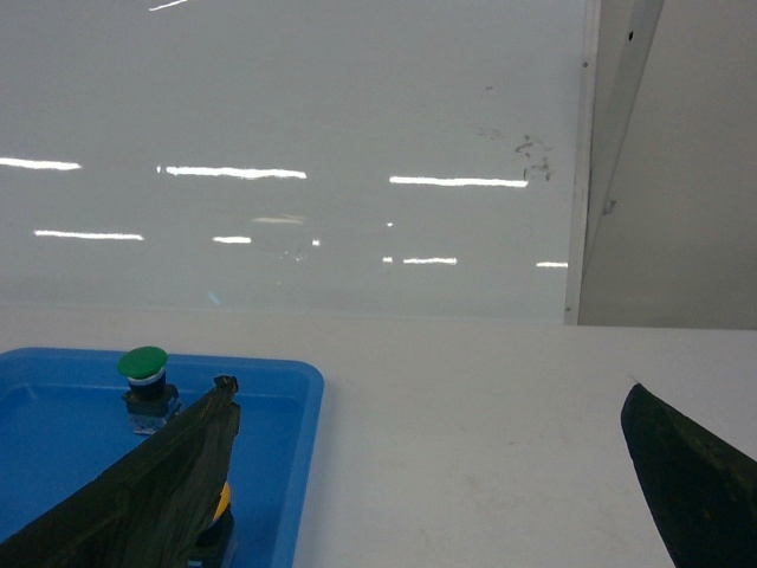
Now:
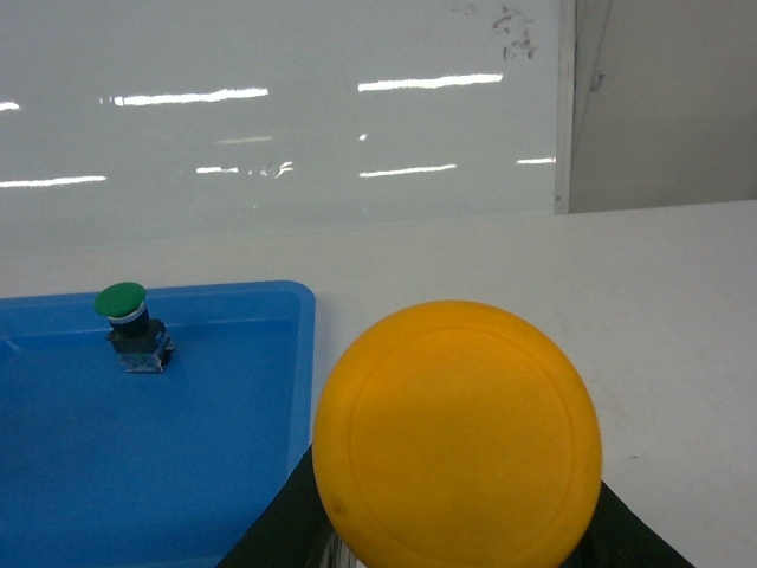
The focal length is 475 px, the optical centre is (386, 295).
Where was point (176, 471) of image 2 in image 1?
hidden
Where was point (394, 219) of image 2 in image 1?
[408, 310]
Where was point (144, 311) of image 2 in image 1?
[162, 376]
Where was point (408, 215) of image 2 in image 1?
[422, 308]
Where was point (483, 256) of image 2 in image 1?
[489, 357]
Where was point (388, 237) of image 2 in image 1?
[400, 327]
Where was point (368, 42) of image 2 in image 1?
[403, 150]
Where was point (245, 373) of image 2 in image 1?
[247, 448]
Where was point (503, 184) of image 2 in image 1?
[515, 289]
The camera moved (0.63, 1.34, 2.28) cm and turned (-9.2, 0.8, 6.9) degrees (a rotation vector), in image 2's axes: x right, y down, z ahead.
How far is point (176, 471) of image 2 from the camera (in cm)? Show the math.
In image 1: hidden, so can't triangulate
Depth: about 34.0 cm
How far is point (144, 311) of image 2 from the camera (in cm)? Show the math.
In image 1: (162, 376)
Lens distortion: small
Without the rotation = (162, 376) rotated by (9.2, -0.8, -6.9) degrees = (165, 326)
Shift in x = 165 - 144 = 21 px
Pixels from centre = 165 - 386 = -221 px
Depth = (focal length * move right - pixels from centre * move ahead) / shift = (475 * 0.63 - (-221) * 2.28) / 21 = (299.25 - (-503.88)) / 21 = 803.13 / 21 = 38.2 cm
